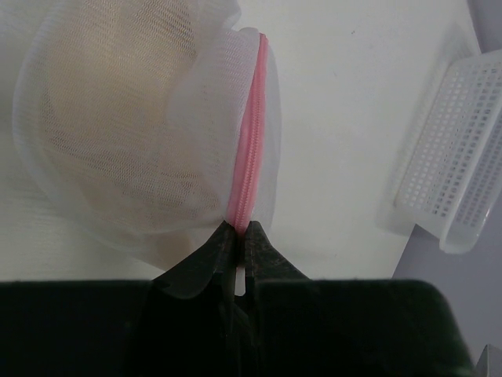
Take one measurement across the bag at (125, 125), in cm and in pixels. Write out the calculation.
Actual size ≈ 21.3 cm
Endpoints: (12, 125), (280, 125)
Size in pixels = 280 - 12 = 268 px
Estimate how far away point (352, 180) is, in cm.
44.0
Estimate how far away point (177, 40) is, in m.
0.218
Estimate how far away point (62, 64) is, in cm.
18.2
